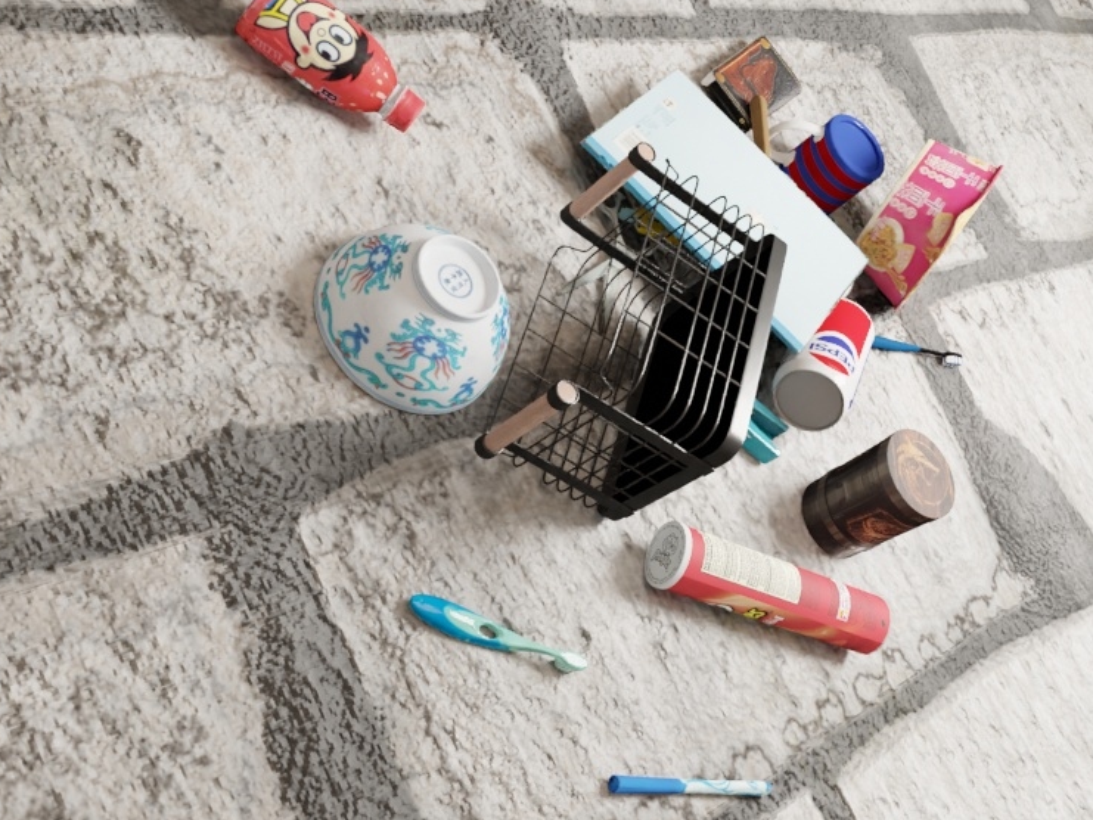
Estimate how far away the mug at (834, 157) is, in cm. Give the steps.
Edge pixels: (803, 191), (873, 133)
True span across the line of sight ~ 9.0 cm
Span in pixels = sqrt((873 - 803)**2 + (191 - 133)**2) = 91 px
Focal length ~ 1350 px
Depth = focal length * true span / span in pixels = 1350 * 9.0 / 91 = 133.5 cm
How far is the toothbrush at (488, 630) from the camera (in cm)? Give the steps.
Edge pixels: (409, 598), (583, 670)
True span across the line of sight ~ 12.6 cm
Span in pixels = sqrt((583 - 409)**2 + (670 - 598)**2) = 188 px
Depth = focal length * true span / span in pixels = 1350 * 12.6 / 188 = 90.5 cm
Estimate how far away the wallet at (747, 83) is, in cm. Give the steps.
Edge pixels: (721, 107), (784, 60)
True span across the line of sight ~ 8.0 cm
Span in pixels = sqrt((784 - 721)**2 + (107 - 60)**2) = 79 px
Depth = focal length * true span / span in pixels = 1350 * 8.0 / 79 = 136.7 cm
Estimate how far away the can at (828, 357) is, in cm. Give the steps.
Edge pixels: (872, 320), (784, 419)
True span across the line of sight ~ 11.7 cm
Span in pixels = sqrt((872 - 784)**2 + (419 - 320)**2) = 132 px
Depth = focal length * true span / span in pixels = 1350 * 11.7 / 132 = 119.7 cm
